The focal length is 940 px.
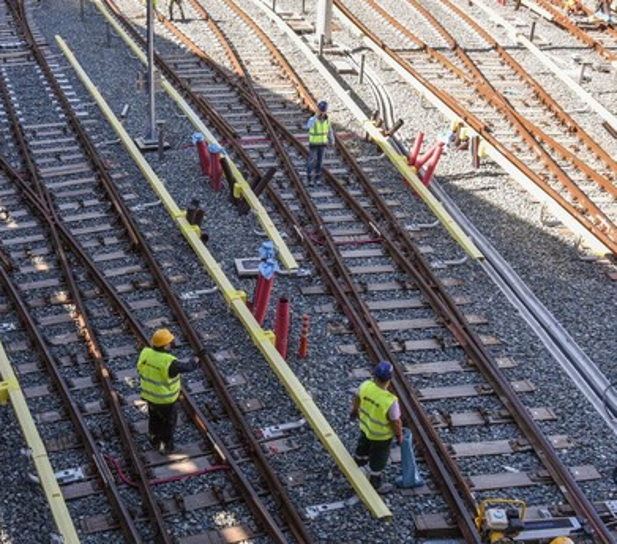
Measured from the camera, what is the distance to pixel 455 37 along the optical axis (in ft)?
78.2

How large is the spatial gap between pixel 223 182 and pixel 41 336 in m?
5.13

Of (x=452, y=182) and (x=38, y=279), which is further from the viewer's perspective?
(x=452, y=182)

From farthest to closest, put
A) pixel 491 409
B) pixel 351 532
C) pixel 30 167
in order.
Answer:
pixel 30 167
pixel 491 409
pixel 351 532

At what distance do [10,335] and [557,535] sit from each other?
6621 millimetres

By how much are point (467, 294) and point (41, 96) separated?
10.5m

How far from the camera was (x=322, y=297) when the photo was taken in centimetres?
1234

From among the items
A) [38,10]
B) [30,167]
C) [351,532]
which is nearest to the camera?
[351,532]

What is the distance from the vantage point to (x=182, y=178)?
51.2 feet

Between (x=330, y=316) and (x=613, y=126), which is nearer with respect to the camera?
(x=330, y=316)

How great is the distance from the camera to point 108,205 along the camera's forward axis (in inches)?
570

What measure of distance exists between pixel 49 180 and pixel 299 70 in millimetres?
7548

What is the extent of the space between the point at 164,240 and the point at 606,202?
24.1ft

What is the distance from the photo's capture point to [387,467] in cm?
938

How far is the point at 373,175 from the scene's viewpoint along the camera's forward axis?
16.0 meters

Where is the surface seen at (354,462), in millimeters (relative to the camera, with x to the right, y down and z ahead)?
(449, 1873, 9184)

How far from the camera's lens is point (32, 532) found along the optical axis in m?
8.39

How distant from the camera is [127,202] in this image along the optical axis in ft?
48.0

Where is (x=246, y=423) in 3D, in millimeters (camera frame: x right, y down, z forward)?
(-639, 1578, 9806)

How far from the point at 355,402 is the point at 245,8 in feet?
62.2

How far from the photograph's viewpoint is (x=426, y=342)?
1144 cm

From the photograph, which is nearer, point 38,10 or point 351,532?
point 351,532

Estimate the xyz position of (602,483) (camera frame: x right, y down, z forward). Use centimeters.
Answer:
(295, 213, 931)
